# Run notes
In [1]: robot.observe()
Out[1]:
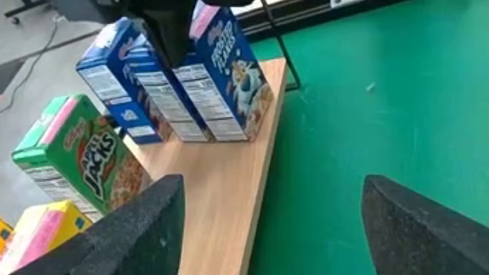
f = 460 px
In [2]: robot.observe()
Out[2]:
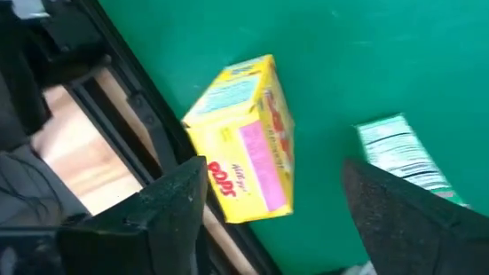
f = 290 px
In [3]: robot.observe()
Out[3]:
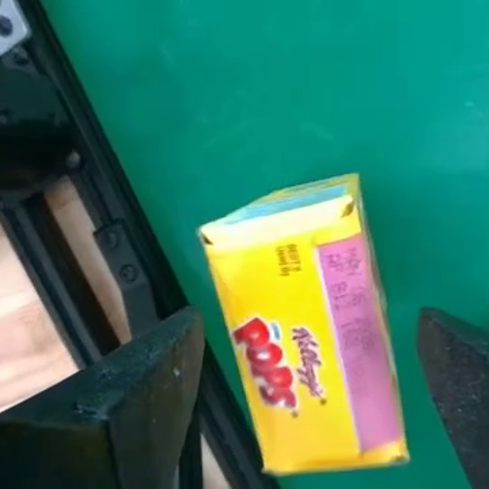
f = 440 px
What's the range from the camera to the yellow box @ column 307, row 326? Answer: approximately 12.4 centimeters
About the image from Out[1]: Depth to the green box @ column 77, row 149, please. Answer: approximately 39.2 centimeters
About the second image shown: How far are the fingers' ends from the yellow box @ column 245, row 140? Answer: approximately 5.0 centimeters
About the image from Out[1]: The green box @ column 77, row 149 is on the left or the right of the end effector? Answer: left
